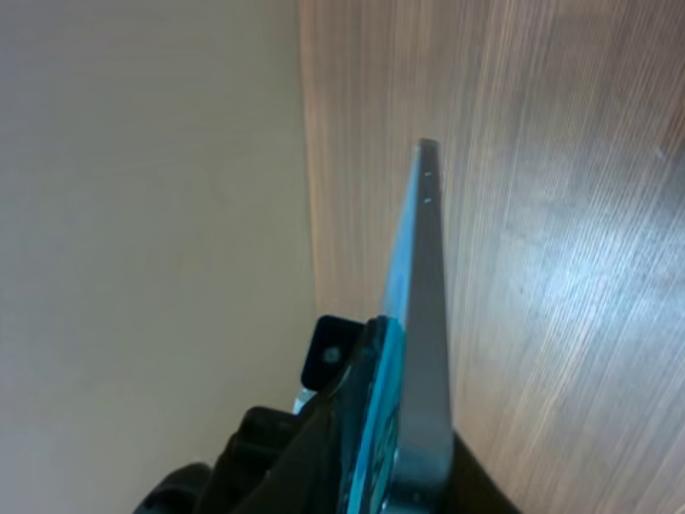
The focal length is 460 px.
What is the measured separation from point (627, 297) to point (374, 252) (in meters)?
0.292

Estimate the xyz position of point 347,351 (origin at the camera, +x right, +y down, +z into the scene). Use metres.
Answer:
(0.003, 0.049, 0.239)

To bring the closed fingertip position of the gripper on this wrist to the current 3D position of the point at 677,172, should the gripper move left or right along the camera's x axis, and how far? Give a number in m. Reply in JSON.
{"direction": "right", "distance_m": 0.207}

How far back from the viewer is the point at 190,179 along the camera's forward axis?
50.1 cm

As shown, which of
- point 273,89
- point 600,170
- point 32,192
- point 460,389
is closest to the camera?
point 600,170

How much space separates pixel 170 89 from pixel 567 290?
402 mm

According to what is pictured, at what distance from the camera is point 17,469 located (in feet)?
1.713

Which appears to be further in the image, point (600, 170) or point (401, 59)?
point (401, 59)

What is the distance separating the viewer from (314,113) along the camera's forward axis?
1.782 ft

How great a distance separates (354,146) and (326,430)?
458mm

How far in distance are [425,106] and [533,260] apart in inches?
6.60

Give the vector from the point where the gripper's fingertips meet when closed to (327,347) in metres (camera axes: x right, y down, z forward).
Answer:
(-0.015, 0.014, 0.155)

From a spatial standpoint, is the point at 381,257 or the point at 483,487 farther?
the point at 381,257

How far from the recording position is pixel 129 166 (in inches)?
17.84

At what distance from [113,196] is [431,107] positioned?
12.20 inches

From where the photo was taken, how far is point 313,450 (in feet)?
0.238

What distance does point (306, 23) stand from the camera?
1.605ft

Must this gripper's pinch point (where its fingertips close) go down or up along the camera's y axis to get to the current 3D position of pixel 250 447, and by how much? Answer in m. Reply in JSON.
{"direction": "down", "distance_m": 0.039}

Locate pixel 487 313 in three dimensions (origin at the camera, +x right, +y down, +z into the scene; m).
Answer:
(0.148, 0.058, 0.462)

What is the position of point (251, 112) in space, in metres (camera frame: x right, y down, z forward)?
(-0.097, -0.157, 0.511)

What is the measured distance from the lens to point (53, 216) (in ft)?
1.408

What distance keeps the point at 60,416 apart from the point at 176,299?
17.1cm

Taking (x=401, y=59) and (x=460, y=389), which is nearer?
(x=401, y=59)

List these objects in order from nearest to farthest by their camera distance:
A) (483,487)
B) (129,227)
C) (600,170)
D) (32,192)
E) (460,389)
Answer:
1. (483,487)
2. (600,170)
3. (32,192)
4. (129,227)
5. (460,389)

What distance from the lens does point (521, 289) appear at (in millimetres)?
415

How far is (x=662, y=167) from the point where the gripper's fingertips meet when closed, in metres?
0.292

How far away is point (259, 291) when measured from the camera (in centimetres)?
64.7
